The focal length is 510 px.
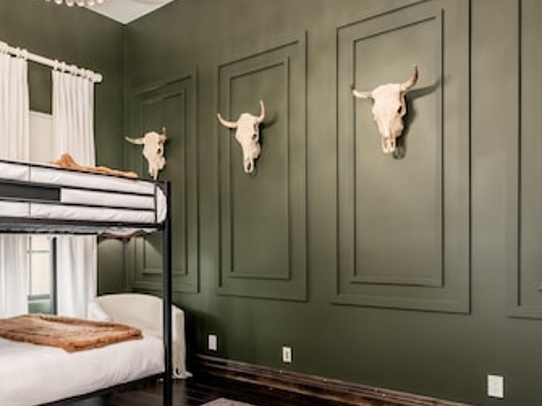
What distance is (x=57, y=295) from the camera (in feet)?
14.2

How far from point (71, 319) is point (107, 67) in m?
2.74

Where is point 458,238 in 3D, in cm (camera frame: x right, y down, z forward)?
(116, 24, 334)

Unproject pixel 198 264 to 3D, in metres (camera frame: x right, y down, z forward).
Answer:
(-0.67, 0.57, 4.59)

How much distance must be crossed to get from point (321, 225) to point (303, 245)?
209 millimetres

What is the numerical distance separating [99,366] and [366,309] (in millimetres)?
1873

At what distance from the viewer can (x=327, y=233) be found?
3.88 metres

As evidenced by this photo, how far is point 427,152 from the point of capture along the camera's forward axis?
3509mm

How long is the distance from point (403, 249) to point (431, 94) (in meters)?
1.02

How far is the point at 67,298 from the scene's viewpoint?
439 centimetres

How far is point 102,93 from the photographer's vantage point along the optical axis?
508 centimetres

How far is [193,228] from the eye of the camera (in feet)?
15.3

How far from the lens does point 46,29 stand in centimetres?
460

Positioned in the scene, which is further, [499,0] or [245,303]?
[245,303]

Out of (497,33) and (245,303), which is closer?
(497,33)

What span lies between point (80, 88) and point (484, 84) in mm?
3434

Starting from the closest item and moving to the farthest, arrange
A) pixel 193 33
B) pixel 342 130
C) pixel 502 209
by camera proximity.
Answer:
1. pixel 502 209
2. pixel 342 130
3. pixel 193 33

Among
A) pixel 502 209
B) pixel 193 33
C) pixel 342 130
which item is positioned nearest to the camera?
pixel 502 209

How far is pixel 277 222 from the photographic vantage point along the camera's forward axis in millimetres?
4147

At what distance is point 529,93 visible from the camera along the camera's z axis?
3.18m

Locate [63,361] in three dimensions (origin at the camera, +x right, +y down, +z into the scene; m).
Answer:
(-1.14, 0.87, 2.64)

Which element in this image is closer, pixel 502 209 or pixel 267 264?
pixel 502 209

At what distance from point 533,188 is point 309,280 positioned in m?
1.60
